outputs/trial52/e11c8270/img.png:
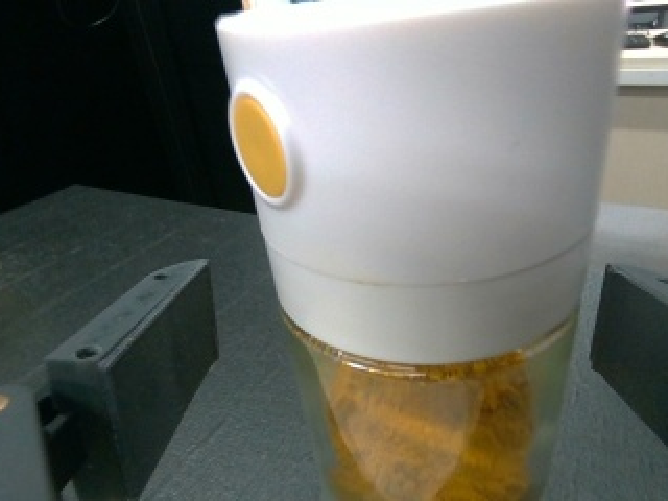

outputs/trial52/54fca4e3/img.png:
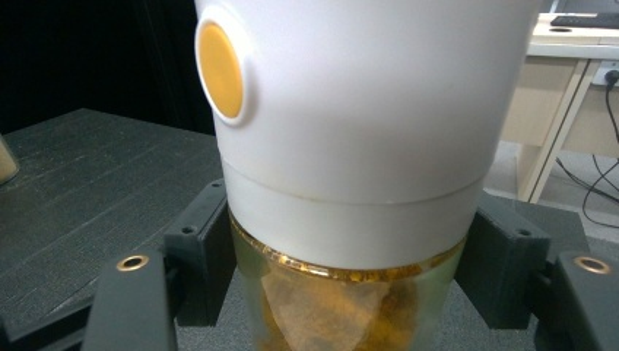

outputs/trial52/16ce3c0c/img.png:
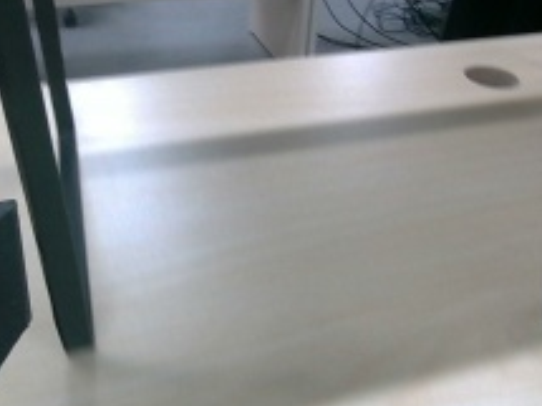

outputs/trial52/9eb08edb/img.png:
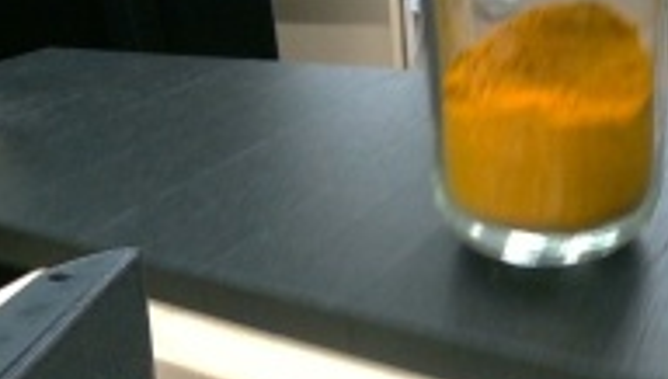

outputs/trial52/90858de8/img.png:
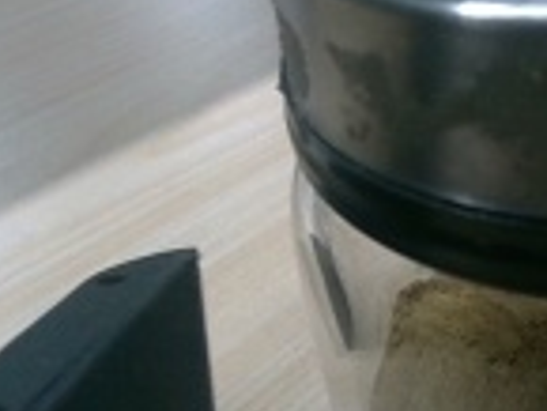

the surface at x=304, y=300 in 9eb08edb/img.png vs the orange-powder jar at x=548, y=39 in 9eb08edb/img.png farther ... surface at x=304, y=300 in 9eb08edb/img.png
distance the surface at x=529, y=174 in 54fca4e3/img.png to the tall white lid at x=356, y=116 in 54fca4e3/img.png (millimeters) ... 1668
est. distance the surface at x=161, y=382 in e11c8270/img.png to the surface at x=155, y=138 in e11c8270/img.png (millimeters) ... 1636
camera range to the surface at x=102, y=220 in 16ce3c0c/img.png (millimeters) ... 353
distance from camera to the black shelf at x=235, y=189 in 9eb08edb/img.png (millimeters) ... 302
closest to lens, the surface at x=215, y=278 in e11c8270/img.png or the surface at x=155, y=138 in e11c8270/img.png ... surface at x=215, y=278 in e11c8270/img.png
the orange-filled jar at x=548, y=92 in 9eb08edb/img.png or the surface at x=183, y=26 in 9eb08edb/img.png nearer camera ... orange-filled jar at x=548, y=92 in 9eb08edb/img.png
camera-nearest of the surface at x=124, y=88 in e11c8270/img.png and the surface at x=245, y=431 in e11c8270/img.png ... surface at x=245, y=431 in e11c8270/img.png
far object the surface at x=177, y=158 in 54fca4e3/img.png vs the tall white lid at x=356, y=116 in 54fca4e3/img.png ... surface at x=177, y=158 in 54fca4e3/img.png
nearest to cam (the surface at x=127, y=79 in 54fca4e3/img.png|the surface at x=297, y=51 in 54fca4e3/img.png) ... surface at x=297, y=51 in 54fca4e3/img.png
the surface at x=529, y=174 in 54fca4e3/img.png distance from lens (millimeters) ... 1403
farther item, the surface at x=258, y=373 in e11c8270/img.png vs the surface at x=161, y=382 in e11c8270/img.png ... surface at x=258, y=373 in e11c8270/img.png
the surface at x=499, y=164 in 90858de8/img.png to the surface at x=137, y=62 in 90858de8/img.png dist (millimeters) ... 311
